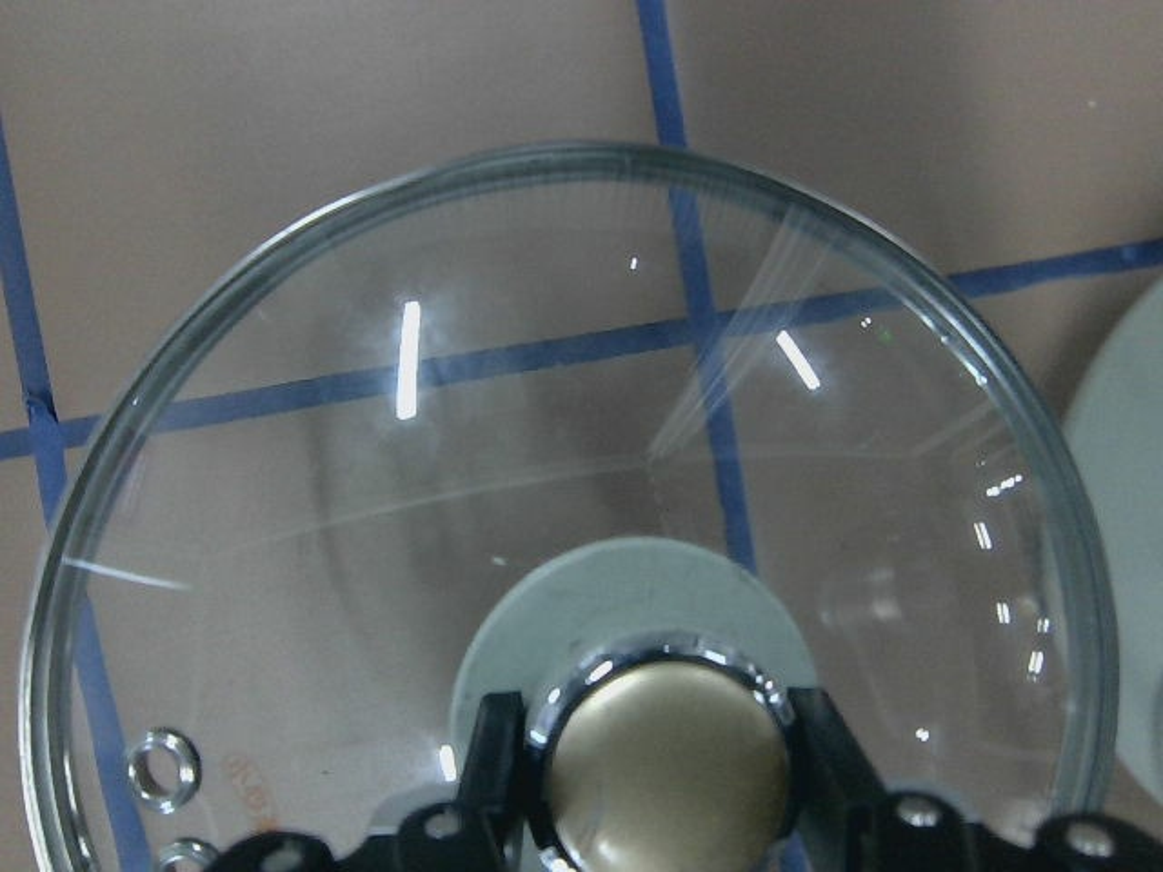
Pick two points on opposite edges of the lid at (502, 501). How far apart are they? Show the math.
Physical size ≈ 24.2 cm
Edge pixels: (60, 516), (1075, 482)
Size in pixels = √((1075 − 60)² + (516 − 482)²) = 1016 px
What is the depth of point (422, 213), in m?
0.204
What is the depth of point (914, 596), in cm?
31.2
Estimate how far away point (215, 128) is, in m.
0.294
